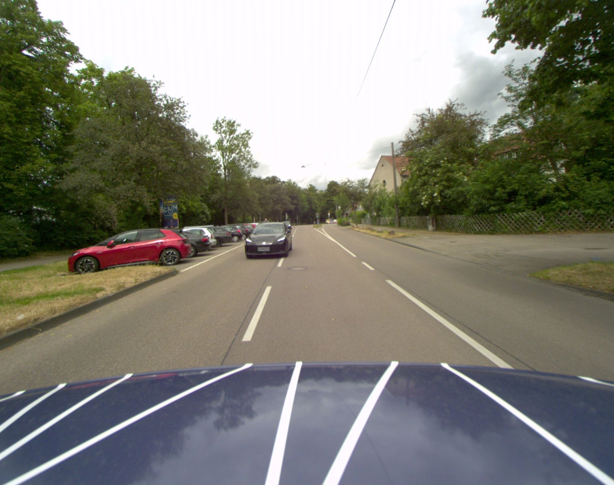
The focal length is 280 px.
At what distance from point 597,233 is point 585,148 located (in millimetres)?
4649

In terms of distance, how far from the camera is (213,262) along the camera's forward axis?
12.2m

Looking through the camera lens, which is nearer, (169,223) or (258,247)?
(258,247)

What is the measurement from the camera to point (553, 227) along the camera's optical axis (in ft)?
48.0

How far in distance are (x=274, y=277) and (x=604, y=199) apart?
15985mm

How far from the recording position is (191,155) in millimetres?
19453

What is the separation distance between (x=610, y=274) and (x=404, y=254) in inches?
265

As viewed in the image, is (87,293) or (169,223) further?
(169,223)

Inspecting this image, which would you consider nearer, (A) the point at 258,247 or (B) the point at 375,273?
(B) the point at 375,273

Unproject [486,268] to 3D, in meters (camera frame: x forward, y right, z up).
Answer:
(8.87, 5.45, -0.76)

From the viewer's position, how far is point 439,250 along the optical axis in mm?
12877

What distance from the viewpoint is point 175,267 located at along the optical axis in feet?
36.0

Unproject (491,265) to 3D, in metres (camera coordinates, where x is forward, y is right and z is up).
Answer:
(9.11, 5.74, -0.70)

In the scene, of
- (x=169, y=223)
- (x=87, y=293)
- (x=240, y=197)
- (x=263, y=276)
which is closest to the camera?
(x=87, y=293)

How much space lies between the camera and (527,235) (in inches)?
604

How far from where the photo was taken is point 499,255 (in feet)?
34.0

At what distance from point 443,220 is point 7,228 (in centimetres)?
2625

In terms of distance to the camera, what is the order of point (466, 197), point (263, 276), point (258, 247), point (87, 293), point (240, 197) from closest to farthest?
1. point (87, 293)
2. point (263, 276)
3. point (258, 247)
4. point (466, 197)
5. point (240, 197)

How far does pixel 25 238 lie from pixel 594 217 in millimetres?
28795

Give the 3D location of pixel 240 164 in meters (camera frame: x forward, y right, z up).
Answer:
(35.44, -8.61, 10.07)

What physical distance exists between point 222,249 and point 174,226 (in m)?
6.82

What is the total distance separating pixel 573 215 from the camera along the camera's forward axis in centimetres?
1420

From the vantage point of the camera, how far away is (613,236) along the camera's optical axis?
42.6 ft
